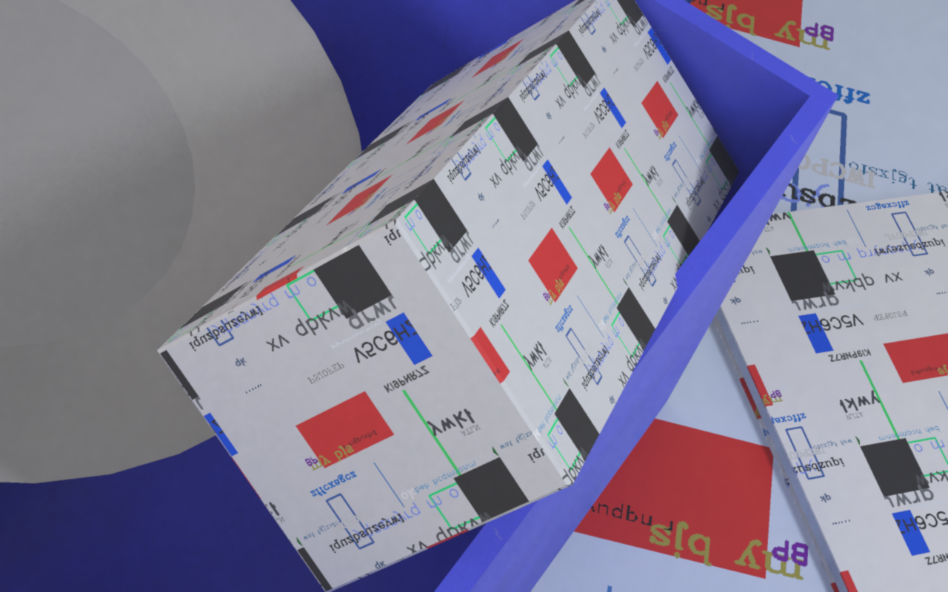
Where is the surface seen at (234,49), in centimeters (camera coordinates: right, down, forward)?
(-7.2, -7.4, 58.8)

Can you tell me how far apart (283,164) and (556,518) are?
13.0cm

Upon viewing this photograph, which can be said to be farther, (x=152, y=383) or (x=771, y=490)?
(x=771, y=490)

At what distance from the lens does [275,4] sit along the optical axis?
59.5cm

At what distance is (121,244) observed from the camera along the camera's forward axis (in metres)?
0.545

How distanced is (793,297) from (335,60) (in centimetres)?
19.7

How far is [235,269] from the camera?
54.8cm

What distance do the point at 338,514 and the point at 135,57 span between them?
7.64 inches

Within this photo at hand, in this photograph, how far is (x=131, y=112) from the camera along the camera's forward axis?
571mm

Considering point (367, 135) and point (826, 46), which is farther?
point (826, 46)

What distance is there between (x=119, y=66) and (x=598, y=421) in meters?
0.209

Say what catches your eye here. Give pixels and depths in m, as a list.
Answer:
- box (461, 294): 0.421 m

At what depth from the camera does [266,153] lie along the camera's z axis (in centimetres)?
57.3

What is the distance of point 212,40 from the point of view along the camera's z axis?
1.928 feet

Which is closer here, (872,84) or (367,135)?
(367,135)

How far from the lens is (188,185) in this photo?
0.565 m

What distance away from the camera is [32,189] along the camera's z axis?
21.38 inches

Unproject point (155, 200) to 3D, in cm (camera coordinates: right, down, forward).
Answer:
(-9.1, -2.7, 55.8)
